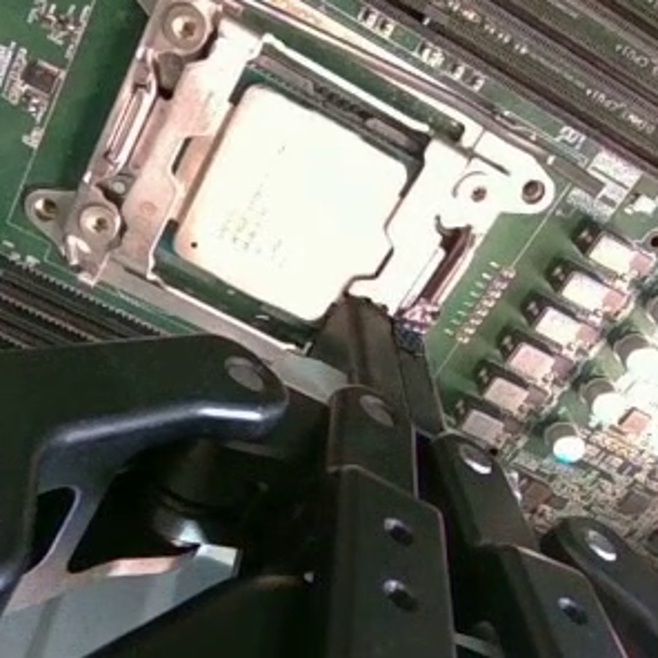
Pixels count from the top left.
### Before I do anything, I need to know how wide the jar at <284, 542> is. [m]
not in this picture

### Where in the image do you see the seated cpu, and how far from the camera (in m)?
<301, 203>, 0.189 meters

